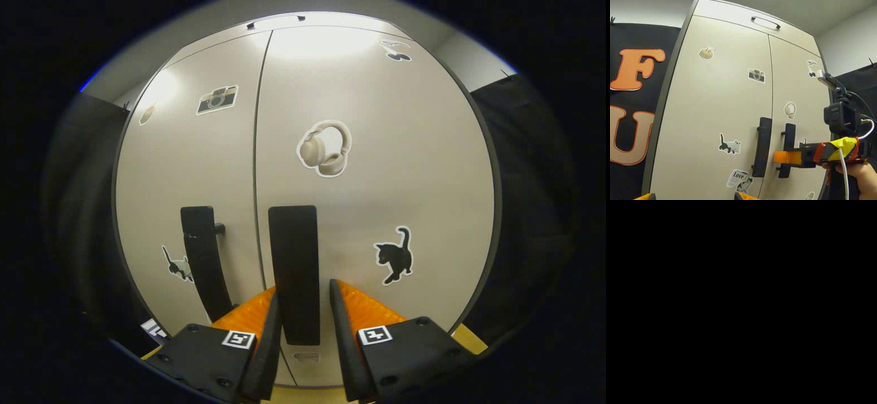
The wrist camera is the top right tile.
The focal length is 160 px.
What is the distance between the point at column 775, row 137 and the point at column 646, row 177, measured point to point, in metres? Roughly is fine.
0.32

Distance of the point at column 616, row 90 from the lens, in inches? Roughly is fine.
24

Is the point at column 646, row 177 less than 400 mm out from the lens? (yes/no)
yes

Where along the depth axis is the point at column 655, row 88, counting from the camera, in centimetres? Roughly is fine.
71

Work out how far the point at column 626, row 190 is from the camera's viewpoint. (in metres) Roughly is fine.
0.50

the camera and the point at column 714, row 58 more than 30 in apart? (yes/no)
no

